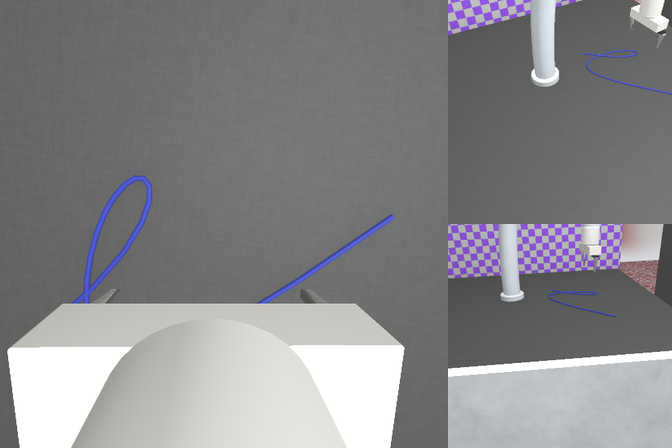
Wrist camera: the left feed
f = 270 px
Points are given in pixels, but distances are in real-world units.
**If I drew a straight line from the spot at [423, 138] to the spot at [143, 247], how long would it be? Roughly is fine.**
roughly 28 cm

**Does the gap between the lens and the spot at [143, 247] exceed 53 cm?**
No

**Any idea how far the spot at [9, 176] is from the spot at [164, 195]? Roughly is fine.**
roughly 14 cm

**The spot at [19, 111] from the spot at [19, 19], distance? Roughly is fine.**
Somewhere around 7 cm.

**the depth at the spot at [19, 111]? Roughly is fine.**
Looks like 24 cm.

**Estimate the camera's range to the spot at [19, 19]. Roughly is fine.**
The spot at [19, 19] sits about 23 cm away.

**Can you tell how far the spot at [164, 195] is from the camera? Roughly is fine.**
Its depth is about 26 cm.

